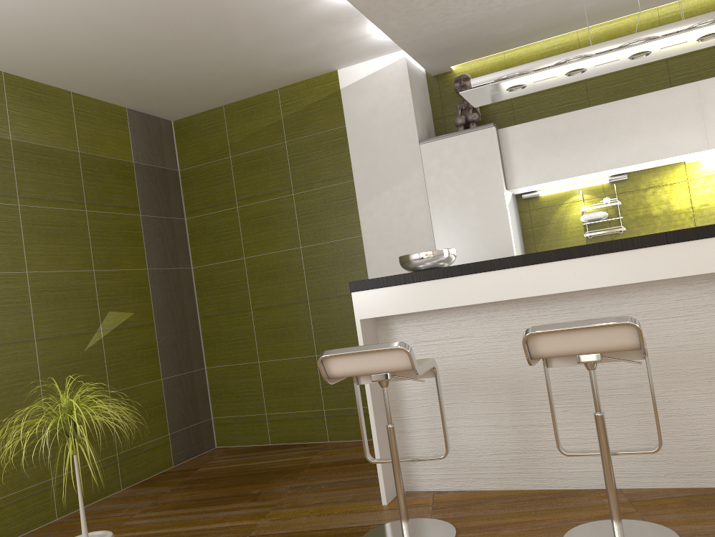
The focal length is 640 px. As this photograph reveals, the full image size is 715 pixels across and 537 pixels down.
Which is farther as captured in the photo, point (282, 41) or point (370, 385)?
point (282, 41)

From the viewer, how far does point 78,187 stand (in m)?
4.34

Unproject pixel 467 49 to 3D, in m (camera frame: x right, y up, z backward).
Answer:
(0.78, 1.54, -4.48)

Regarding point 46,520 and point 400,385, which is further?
point 46,520

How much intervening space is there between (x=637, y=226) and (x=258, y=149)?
2862 mm

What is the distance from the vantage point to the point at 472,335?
322 cm

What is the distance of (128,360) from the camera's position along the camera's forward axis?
4.51 m

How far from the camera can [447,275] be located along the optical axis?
305 cm

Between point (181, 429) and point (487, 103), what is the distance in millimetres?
3306

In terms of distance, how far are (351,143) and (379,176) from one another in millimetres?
336

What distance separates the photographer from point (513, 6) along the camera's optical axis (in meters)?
3.89

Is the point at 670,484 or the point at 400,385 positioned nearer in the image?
the point at 670,484

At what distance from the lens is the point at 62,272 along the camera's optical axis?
411 centimetres

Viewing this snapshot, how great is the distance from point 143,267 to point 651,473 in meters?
3.63

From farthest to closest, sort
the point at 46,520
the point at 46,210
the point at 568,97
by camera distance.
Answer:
the point at 568,97 → the point at 46,210 → the point at 46,520

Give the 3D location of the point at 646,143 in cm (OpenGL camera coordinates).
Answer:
(184, 79, -404)

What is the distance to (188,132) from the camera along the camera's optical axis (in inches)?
209

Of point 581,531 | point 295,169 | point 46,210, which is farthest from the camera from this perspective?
point 295,169

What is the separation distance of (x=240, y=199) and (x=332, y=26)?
1677mm

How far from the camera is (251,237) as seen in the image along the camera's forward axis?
5.08 meters

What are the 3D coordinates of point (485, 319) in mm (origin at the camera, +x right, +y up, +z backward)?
(643, -257, -3186)

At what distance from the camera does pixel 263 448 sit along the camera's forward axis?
4.95m

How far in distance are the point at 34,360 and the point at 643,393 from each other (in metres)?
3.38
